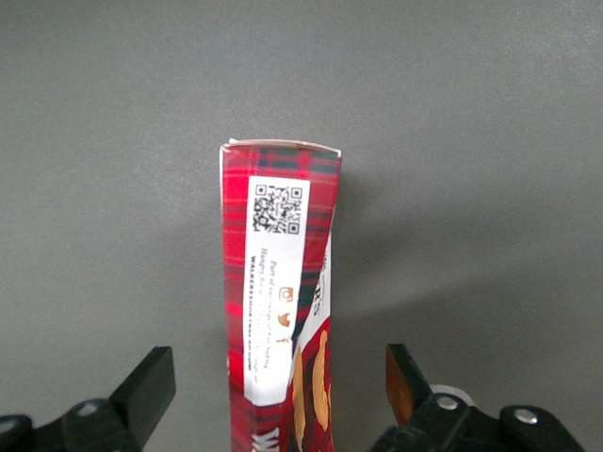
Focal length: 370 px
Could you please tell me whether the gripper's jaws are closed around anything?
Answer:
No, the jaws are open and not gripping anything.
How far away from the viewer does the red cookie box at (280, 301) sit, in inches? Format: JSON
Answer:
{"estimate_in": 4.4}
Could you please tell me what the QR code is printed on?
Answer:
The white label on the package.
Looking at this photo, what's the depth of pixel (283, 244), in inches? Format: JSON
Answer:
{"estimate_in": 4.3}
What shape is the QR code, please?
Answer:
The QR code is square.
